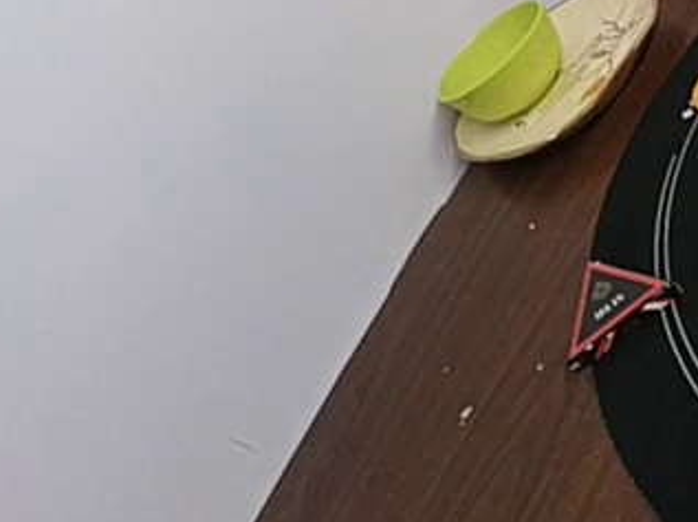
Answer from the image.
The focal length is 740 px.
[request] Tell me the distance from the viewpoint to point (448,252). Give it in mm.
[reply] 555 mm
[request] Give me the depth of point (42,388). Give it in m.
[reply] 0.495 m
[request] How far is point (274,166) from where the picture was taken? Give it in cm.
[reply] 56.0 cm
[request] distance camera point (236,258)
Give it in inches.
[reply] 21.7 in
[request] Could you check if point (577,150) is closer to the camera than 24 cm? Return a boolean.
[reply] false
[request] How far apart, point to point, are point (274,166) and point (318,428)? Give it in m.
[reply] 0.201 m
